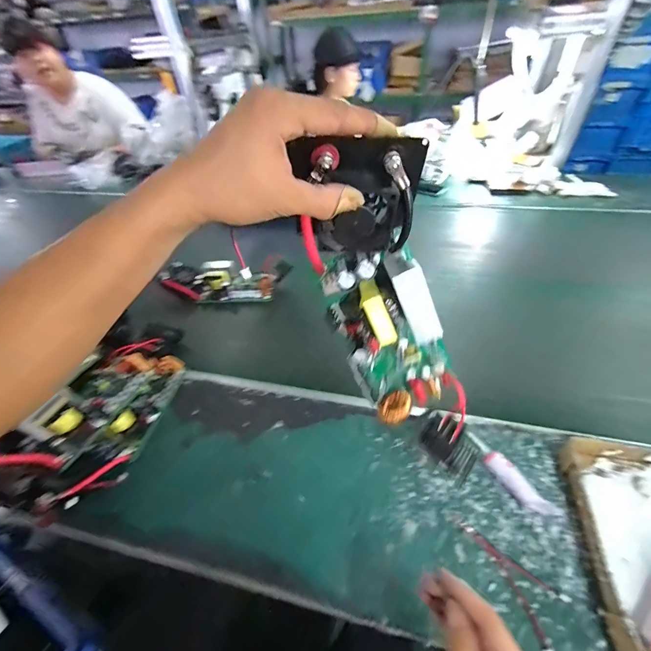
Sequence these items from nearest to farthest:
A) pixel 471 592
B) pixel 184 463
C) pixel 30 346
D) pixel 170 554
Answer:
pixel 30 346, pixel 471 592, pixel 170 554, pixel 184 463

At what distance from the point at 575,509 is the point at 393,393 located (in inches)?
11.83

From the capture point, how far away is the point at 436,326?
0.913ft

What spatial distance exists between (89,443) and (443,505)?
52.7 centimetres

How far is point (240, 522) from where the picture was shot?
17.79 inches

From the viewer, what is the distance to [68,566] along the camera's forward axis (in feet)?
2.62

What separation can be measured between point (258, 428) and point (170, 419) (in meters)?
0.16

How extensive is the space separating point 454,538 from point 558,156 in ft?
4.58

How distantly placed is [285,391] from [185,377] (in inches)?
7.84

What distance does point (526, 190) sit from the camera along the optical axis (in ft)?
3.71

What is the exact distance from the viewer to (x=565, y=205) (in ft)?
3.48

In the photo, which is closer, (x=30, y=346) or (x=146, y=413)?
(x=30, y=346)

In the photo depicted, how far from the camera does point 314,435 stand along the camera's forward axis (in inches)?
20.64

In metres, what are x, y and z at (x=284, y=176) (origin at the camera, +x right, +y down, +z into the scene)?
(-0.026, -0.095, 0.208)

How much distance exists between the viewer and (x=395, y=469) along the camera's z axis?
0.47 metres

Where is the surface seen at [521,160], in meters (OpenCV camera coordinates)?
(0.800, -0.670, 1.316)

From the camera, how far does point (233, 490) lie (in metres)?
0.47

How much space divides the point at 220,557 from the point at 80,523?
0.19 m

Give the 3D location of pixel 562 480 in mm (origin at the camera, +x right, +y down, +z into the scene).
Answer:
(328, 215, 441)

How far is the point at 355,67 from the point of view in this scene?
1.41 metres

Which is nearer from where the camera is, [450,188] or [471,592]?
[471,592]

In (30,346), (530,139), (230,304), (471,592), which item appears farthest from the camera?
(530,139)

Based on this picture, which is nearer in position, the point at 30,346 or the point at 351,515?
the point at 30,346
